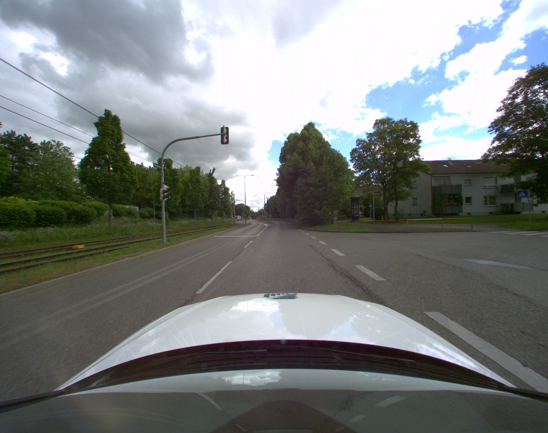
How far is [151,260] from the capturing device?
7.64 m

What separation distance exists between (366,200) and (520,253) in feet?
140

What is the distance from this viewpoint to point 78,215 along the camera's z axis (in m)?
20.6

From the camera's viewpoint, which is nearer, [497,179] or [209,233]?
[209,233]

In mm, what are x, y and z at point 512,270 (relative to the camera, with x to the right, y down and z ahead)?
(6036, 1414, 5279)

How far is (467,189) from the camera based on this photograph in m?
29.0

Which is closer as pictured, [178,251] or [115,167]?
[178,251]

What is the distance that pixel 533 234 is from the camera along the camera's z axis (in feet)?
40.9

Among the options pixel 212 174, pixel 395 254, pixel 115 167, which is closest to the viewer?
pixel 395 254

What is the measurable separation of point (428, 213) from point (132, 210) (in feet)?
142

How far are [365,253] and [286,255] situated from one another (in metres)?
3.18

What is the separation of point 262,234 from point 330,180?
1317 cm

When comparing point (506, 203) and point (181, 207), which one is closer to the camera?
point (506, 203)

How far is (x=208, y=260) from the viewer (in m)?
7.45

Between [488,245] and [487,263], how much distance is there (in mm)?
4114

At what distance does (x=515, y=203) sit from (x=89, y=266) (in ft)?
143

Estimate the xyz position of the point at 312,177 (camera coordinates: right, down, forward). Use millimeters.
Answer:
(4239, -4569, 25315)

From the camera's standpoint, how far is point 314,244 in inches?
422

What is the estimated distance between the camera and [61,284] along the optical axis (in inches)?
193

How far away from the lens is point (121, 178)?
19.0 meters

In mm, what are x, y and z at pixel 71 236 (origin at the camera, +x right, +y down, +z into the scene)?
(-15098, 1513, 15039)

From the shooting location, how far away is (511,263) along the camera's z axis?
6.10 meters

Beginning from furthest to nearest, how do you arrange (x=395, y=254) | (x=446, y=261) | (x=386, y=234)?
1. (x=386, y=234)
2. (x=395, y=254)
3. (x=446, y=261)
